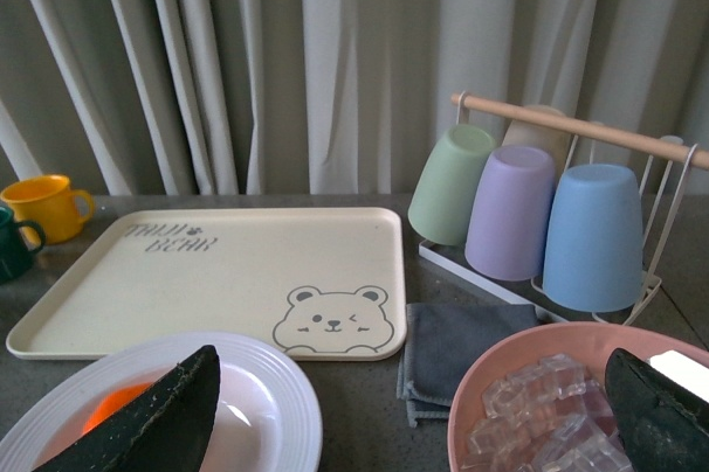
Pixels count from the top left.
the rack at pixel (659, 148) separation from fingertips = 14.4 inches.
horizontal and vertical gripper correction for the plate at pixel (259, 470) = Left by 3.5 inches / down by 8.6 inches.
left or right from the fingertips to the tray at pixel (305, 280) = Left.
hand lateral shift for the grey cloth at pixel (448, 338) = Right by 2.3 inches.
